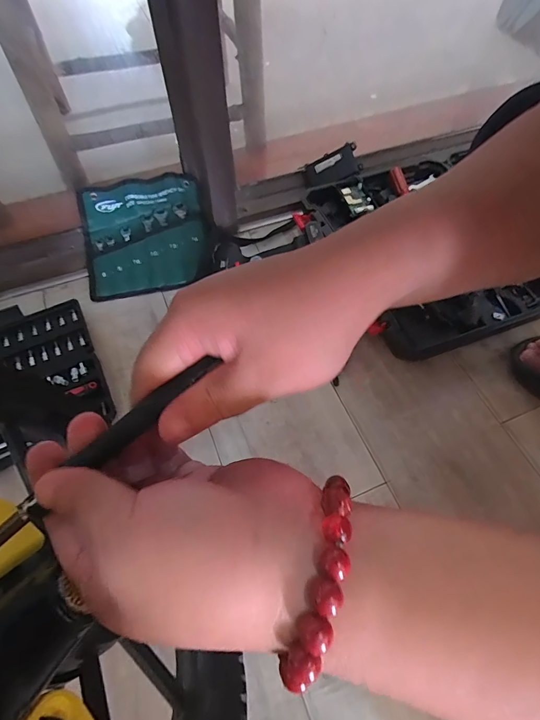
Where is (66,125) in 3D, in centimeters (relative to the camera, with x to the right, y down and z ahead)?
(-50.0, -57.6, 91.8)

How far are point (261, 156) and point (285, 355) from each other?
946mm

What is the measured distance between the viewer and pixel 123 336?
0.62 meters

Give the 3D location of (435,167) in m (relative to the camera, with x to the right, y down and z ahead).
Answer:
(0.351, -0.407, 0.792)

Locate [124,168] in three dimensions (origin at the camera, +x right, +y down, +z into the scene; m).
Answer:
(-0.331, -0.436, 0.853)

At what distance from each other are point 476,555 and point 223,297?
0.435 feet

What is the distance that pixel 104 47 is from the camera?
2018 millimetres

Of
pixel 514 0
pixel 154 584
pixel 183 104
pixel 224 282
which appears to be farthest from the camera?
pixel 514 0

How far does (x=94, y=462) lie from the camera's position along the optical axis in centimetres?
16.2

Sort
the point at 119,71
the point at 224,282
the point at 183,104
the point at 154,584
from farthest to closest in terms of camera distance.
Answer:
the point at 119,71
the point at 183,104
the point at 224,282
the point at 154,584

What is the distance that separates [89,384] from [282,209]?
0.50 meters

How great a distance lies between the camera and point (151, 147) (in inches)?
32.58

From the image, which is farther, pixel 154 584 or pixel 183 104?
pixel 183 104

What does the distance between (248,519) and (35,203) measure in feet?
3.00

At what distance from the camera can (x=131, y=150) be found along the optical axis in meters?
0.82

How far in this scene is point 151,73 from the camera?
0.98 metres

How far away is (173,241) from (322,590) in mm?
680

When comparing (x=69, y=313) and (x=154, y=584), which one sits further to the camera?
(x=69, y=313)

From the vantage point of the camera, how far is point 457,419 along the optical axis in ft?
1.80

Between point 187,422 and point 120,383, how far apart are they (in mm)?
447

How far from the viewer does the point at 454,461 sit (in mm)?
521

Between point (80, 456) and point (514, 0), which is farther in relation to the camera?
point (514, 0)

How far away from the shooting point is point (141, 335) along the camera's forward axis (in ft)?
2.04
